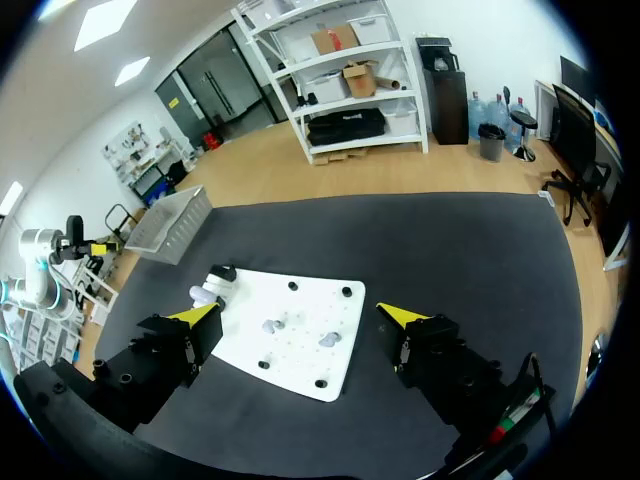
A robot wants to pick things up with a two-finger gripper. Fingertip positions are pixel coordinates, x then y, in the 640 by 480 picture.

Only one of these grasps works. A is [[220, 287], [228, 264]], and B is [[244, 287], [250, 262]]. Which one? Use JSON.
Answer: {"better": "A", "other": "slips"}

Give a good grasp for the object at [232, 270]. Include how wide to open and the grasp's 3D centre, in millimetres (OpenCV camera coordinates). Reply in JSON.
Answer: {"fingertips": [[220, 289], [230, 262]], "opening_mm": 59, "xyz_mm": [-148, 77, 365]}

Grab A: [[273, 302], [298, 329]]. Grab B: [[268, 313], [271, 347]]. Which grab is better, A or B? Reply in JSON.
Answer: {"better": "B", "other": "misses"}

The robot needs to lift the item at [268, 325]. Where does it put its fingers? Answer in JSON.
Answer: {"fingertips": [[272, 317], [277, 339]]}

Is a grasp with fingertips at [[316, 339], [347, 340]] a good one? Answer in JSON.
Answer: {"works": true}

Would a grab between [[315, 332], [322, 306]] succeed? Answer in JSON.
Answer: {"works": false, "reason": "misses"}

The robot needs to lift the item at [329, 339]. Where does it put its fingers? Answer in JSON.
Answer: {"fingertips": [[324, 333], [342, 354]]}

